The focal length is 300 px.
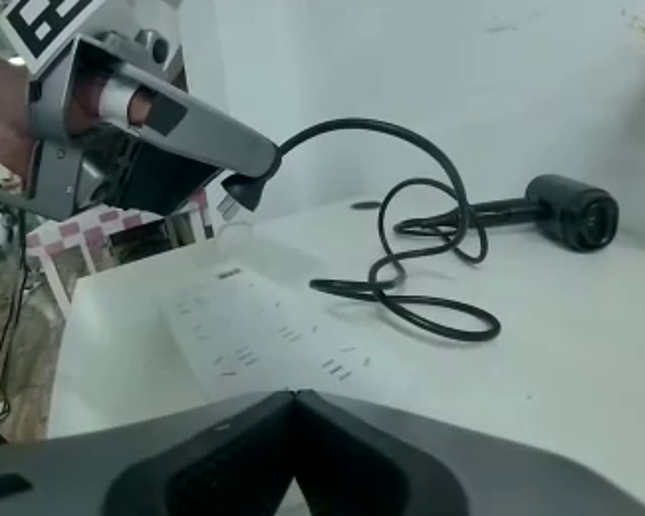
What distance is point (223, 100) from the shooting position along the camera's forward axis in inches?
29.28

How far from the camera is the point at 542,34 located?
0.313 metres

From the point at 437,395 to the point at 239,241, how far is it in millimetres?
384

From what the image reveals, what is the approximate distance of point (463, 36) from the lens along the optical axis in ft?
1.329

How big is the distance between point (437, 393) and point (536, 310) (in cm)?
12.4

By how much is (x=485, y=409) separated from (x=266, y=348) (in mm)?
127

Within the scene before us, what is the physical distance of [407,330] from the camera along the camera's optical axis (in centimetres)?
21.6

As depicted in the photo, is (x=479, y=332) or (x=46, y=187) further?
(x=479, y=332)

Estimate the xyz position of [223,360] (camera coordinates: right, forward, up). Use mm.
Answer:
(-56, 163, -59)

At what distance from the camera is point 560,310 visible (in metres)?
0.208

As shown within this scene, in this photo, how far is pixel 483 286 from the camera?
260 millimetres

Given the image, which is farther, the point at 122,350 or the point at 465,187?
the point at 465,187

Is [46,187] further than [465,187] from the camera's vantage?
No

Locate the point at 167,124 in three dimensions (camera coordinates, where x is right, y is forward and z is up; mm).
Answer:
(-82, 139, 72)

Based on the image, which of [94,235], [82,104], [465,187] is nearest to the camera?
[82,104]

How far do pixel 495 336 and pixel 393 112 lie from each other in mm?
518

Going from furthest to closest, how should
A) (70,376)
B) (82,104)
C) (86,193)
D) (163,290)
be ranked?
(163,290), (70,376), (86,193), (82,104)

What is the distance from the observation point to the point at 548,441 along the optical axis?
118 mm

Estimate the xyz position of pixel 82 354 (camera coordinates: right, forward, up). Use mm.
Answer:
(-212, 216, -89)

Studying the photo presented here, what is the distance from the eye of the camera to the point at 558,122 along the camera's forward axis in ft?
1.134

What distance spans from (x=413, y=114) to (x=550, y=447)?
0.566m

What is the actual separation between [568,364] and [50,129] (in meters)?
0.336

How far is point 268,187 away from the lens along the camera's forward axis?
33.73 inches
